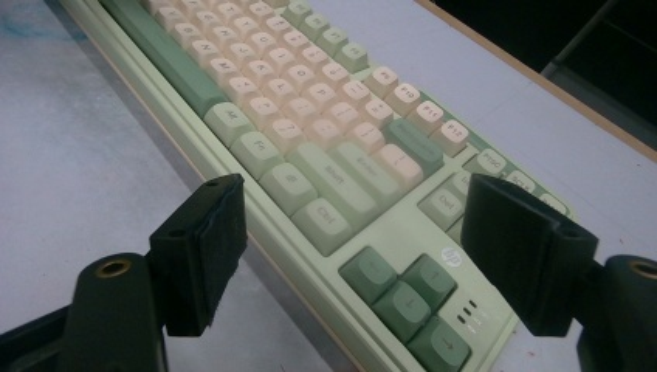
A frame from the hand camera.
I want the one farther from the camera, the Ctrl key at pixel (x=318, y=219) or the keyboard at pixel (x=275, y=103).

keyboard

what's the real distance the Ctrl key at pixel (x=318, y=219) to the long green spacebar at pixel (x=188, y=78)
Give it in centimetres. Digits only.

10.4

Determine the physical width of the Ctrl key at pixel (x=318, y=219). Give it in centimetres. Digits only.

2.2

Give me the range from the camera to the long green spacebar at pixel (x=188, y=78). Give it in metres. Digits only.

0.176

